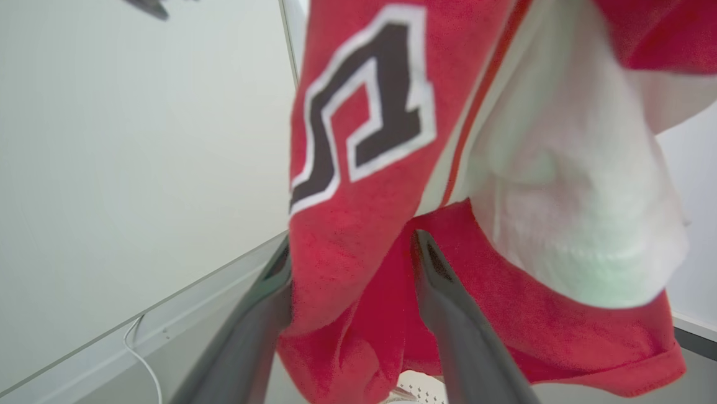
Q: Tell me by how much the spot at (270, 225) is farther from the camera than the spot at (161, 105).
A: 10.3 inches
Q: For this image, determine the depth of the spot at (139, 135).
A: 21.1 inches
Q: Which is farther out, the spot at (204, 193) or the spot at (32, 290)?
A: the spot at (204, 193)
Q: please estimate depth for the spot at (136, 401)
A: 20.3 inches
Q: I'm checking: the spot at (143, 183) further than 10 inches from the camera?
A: yes
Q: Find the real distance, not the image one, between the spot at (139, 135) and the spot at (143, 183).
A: 3.3 inches
